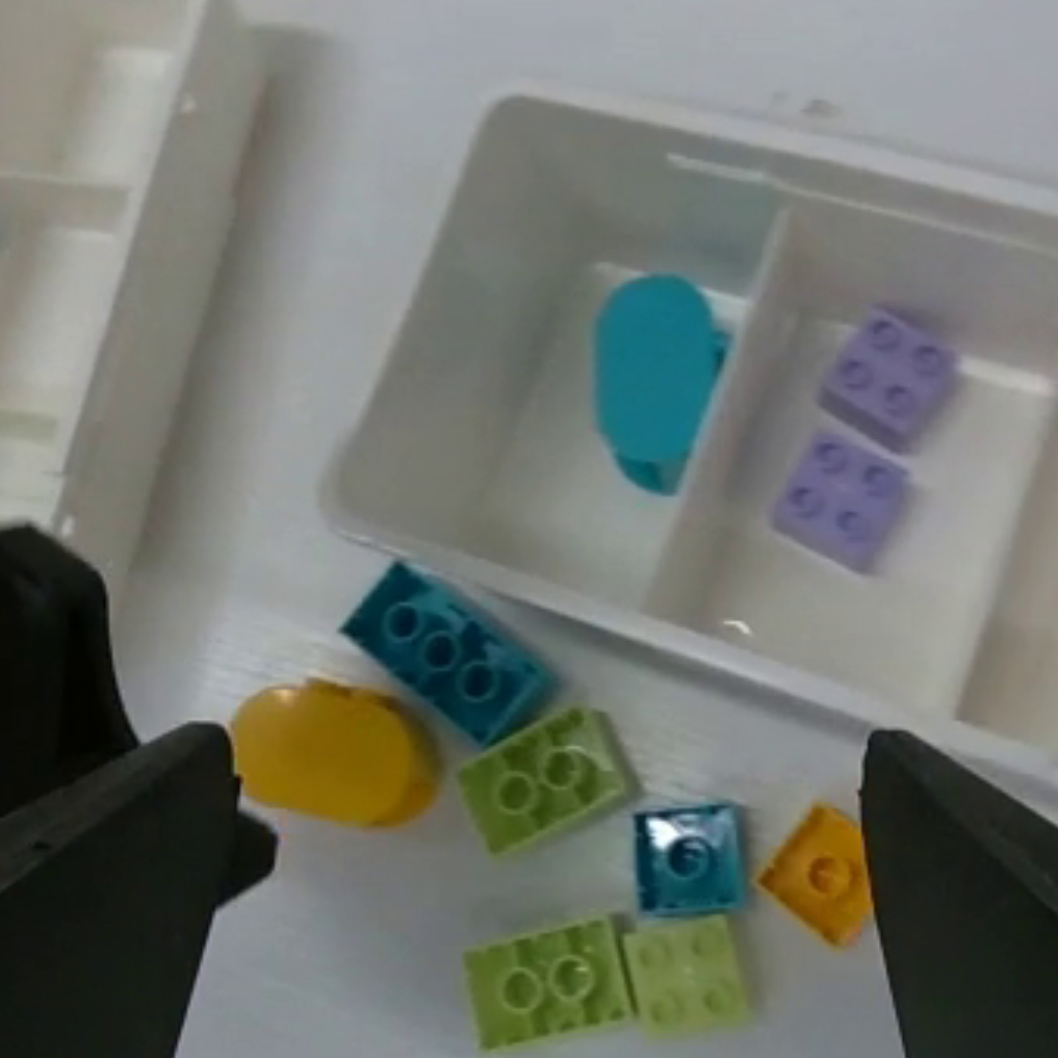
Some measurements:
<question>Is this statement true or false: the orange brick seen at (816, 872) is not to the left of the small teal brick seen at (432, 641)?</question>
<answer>true</answer>
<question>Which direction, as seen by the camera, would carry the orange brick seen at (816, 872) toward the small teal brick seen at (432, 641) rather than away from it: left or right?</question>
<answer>left</answer>
